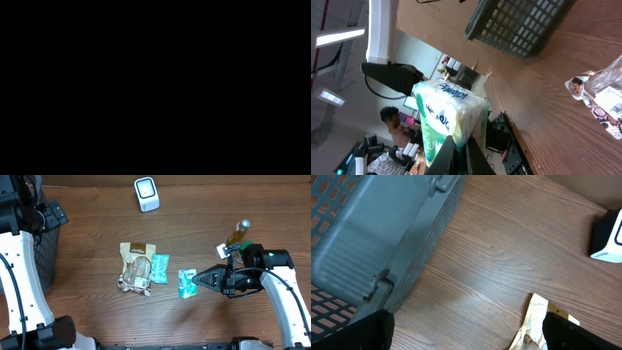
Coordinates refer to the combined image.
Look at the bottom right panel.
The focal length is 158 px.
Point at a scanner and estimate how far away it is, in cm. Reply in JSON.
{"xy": [610, 238], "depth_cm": 37.0}
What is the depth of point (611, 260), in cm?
41.2
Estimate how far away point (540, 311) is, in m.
0.385
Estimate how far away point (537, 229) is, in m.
0.431
